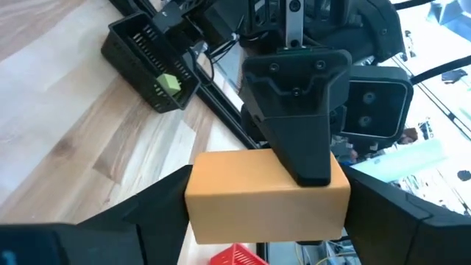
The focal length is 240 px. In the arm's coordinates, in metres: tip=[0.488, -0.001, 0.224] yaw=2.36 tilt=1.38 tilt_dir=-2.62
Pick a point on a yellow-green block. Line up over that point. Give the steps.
Yellow-green block: at (169, 78)
Going straight down, the gripper lands at: (262, 174)
Error right in the picture ≈ 0.008 m (as if seen from straight overhead; perspective puts the point's pixel left of the landing spot)
Error up in the picture ≈ 0.313 m
Picture right, in the arm's axes = (cos(yaw), sin(yaw)) = (cos(2.36), sin(2.36)) = (-0.710, 0.704)
Picture up, in the arm's axes = (-sin(yaw), cos(yaw)) = (-0.704, -0.710)
Move = error right × picture right + error up × picture up = 0.008 × (-0.710, 0.704) + 0.313 × (-0.704, -0.710) = (-0.226, -0.217) m
New position = tip + move = (0.488, -0.001) + (-0.226, -0.217) = (0.262, -0.218) m
Length of the move = √((-0.226)² + (-0.217)²) = 0.313 m
Lined up before the move (within 0.02 m)? 0.313 ≥ 0.02, so no
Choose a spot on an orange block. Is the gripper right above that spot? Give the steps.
Orange block: at (251, 207)
Going straight down, the gripper lands at: (262, 174)
Error right in the picture ≈ -0.008 m
Error up in the picture ≈ -0.020 m
Picture right, in the arm's axes = (cos(yaw), sin(yaw)) = (cos(2.36), sin(2.36)) = (-0.710, 0.704)
Picture up, in the arm's axes = (-sin(yaw), cos(yaw)) = (-0.704, -0.710)
Move = error right × picture right + error up × picture up = -0.008 × (-0.710, 0.704) + (-0.020) × (-0.704, -0.710) = (0.020, 0.009) m
New position = tip + move = (0.488, -0.001) + (0.020, 0.009) = (0.508, 0.008) m
Length of the move = √(0.020² + 0.009²) = 0.022 m
Lined up (within 0.02 m)? 0.022 ≥ 0.02, so no
